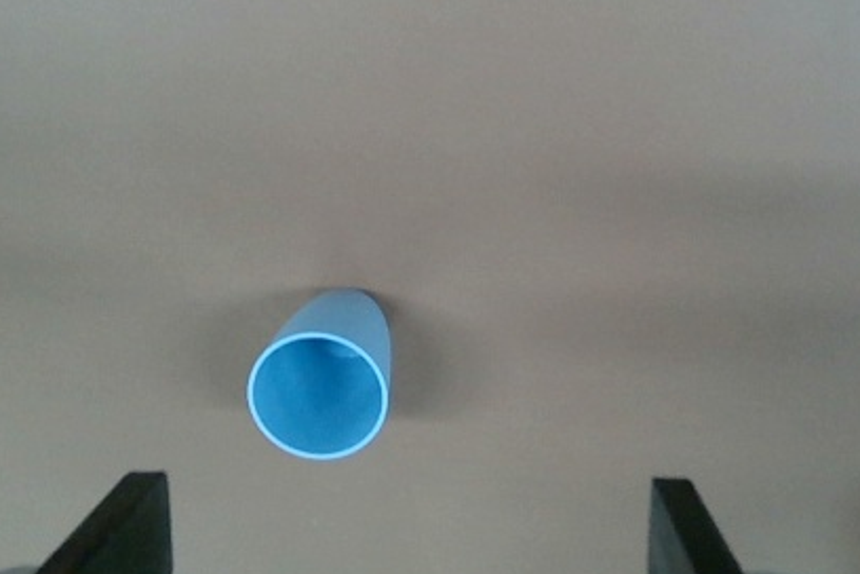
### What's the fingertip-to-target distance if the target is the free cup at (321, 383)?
My estimate: 15.0 in.

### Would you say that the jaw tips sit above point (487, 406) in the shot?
No.

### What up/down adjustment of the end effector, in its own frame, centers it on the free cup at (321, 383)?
You'd move 4.0 in down.

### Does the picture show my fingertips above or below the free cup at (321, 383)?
The fingertips appear below the free cup at (321, 383) in the picture.

